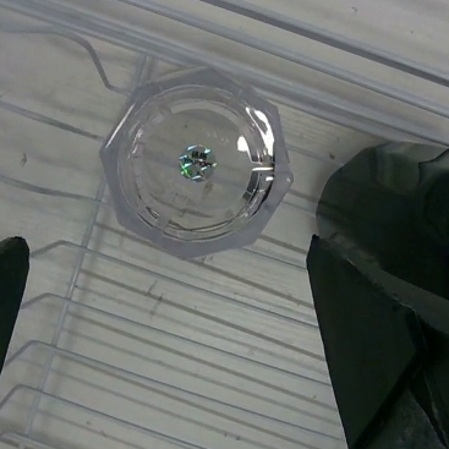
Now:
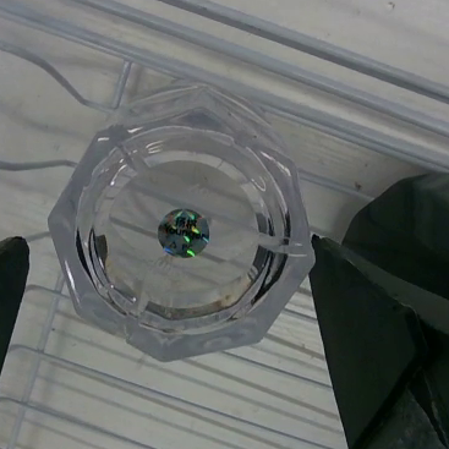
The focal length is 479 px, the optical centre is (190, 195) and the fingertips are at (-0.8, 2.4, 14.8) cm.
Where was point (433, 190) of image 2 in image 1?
[392, 153]
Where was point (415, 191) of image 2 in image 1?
[377, 154]
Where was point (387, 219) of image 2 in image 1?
[355, 176]
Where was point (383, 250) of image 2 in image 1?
[355, 209]
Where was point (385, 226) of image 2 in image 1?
[354, 181]
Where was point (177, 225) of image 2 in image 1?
[192, 157]
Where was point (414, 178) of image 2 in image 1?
[377, 146]
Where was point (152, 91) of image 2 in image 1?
[164, 73]
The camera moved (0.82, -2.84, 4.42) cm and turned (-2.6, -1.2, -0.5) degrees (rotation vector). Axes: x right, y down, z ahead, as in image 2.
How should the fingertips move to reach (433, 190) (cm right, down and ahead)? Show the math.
Same point in image 1: (392, 153)
Lens distortion: small
Corrected for the turn = (392, 153) rotated by (2.6, 1.2, 0.5) degrees = (405, 132)
Parallax in y = 132 - 190 = -58 px
Pixels from centre = 132 - 195 = -63 px
Depth = (focal length · move down - pixels from centre · move ahead) / parallax = (479 · (-2.84) - (-63) · 4.42) / (-58) = (-1360.36 - (-278.46)) / (-58) = -1081.9 / (-58) = 18.7 cm
Right of the camera ≈ 9.7 cm
Down from the camera ≈ -0.2 cm
From the fingertips = (right, down, depth) - fingertips = (9.7, -0.2, 18.7) - (-0.8, 2.4, 14.8) = (10.5, -2.6, 3.9) cm
Between the fingers? no
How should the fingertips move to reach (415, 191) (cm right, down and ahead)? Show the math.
Same point in image 1: (377, 154)
Lens distortion: small
Corrected for the turn = (377, 154) rotated by (2.6, 1.2, 0.5) degrees = (390, 133)
Parallax in y = 133 - 191 = -58 px
Pixels from centre = 133 - 195 = -62 px
Depth = (focal length · move down - pixels from centre · move ahead) / parallax = (479 · (-2.84) - (-62) · 4.42) / (-58) = (-1360.36 - (-274.04)) / (-58) = -1086.32 / (-58) = 18.7 cm
Right of the camera = (x - centre x) · depth / focal length = (415 - 190) · 18.7 / 479 = 8.8 cm
Down from the camera = (y - centre y) · depth / focal length = (191 - 195) · 18.7 / 479 = -0.2 cm
From the fingertips = (right, down, depth) - fingertips = (8.8, -0.2, 18.7) - (-0.8, 2.4, 14.8) = (9.6, -2.6, 3.9) cm
Between the fingers? no
